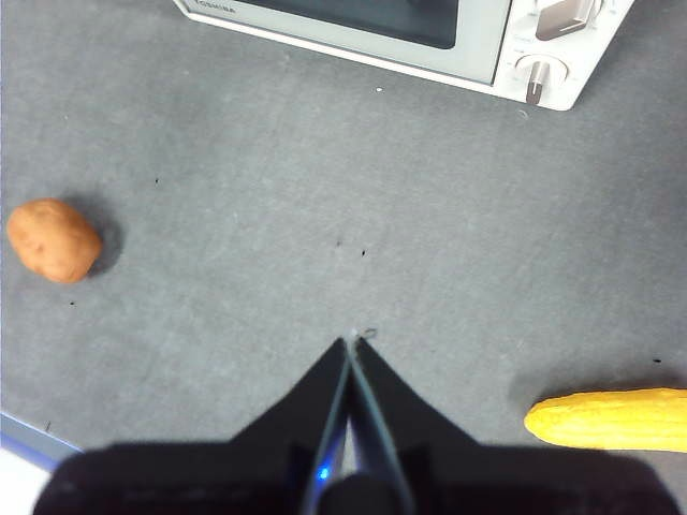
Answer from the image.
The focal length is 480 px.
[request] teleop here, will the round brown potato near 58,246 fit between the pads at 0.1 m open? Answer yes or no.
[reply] Yes.
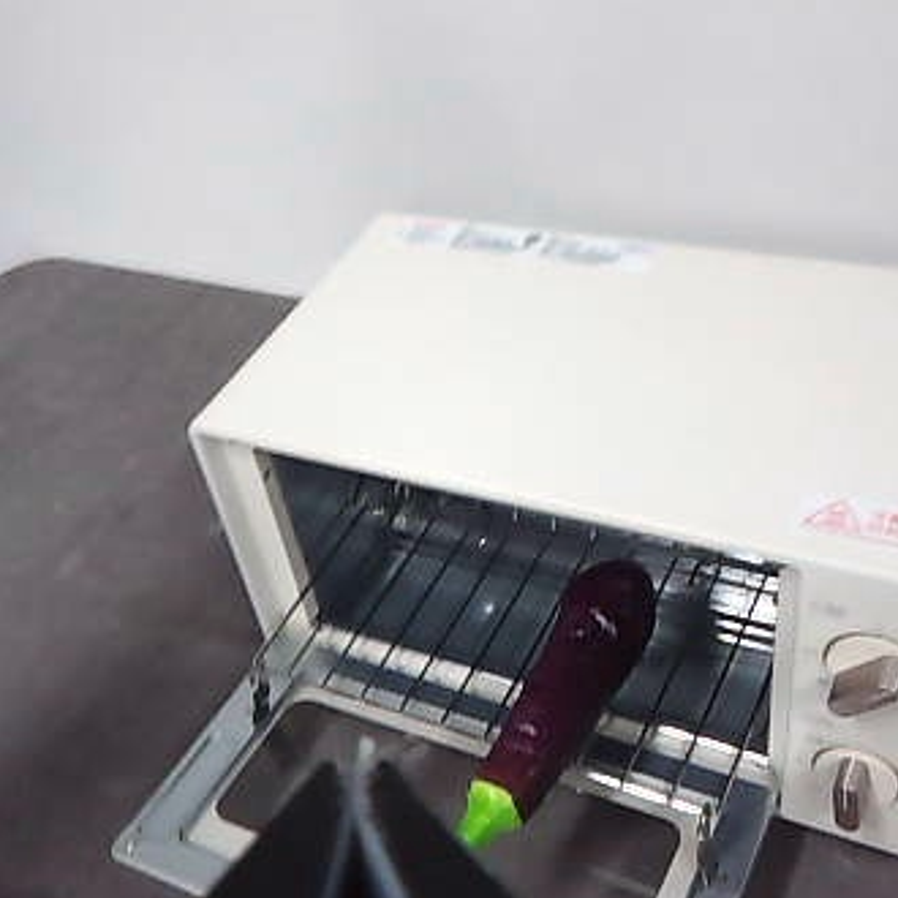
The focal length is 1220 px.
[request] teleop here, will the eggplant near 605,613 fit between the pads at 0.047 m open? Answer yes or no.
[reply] Yes.
